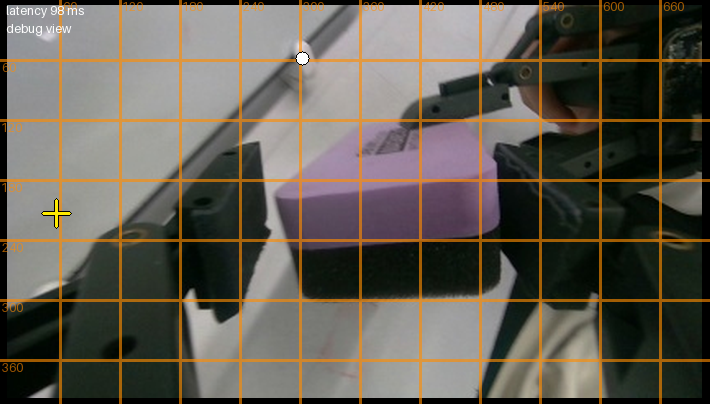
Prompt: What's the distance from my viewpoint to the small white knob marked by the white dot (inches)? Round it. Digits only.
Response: 8

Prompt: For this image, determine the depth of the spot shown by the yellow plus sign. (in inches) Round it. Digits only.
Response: 5

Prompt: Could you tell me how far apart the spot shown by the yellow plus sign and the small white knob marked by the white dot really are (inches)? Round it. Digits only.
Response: 6

